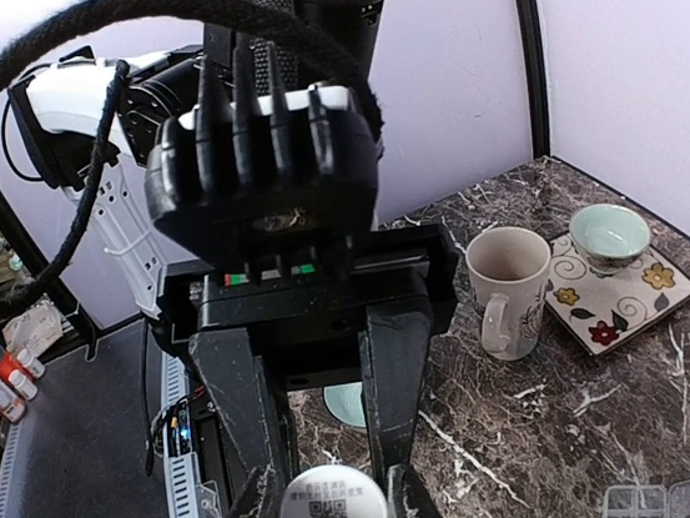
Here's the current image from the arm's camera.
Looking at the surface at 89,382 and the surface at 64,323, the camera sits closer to the surface at 89,382.
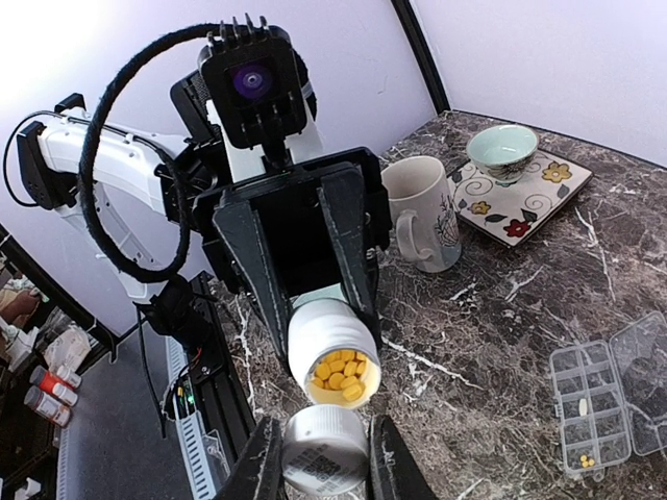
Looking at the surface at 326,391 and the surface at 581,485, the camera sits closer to the surface at 326,391.
